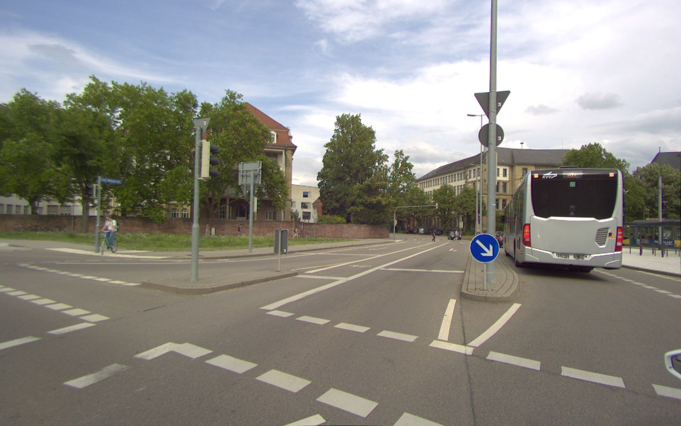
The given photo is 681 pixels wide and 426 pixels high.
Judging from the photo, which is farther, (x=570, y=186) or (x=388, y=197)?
(x=388, y=197)

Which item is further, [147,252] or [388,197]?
[388,197]

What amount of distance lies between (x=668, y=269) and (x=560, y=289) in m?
8.71

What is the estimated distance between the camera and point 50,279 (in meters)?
8.20

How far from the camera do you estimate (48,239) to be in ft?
65.1

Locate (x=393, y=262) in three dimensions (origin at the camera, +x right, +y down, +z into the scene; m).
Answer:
(2.05, 1.79, 14.05)

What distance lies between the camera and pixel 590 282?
29.5 feet

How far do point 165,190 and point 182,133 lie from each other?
8.07m

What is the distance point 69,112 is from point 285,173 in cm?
3733

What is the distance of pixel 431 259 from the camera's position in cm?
1516

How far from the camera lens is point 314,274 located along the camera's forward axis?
33.0 feet

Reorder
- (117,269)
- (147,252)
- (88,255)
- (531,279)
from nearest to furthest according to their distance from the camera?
(531,279)
(117,269)
(88,255)
(147,252)

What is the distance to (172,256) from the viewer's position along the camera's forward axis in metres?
15.7

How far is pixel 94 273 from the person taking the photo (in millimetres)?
9001

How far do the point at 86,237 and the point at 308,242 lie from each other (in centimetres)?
1461

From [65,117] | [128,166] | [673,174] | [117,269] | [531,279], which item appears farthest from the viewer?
[673,174]

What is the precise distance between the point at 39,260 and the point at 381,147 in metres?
57.4

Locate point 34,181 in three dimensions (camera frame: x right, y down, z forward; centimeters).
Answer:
(-3541, -377, 4012)

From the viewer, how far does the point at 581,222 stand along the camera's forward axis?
998 centimetres

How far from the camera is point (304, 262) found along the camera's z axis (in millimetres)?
13387

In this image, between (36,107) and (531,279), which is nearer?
(531,279)

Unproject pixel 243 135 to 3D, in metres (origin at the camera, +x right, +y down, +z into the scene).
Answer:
(-12.70, -9.82, 44.61)

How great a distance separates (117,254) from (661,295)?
18574 mm
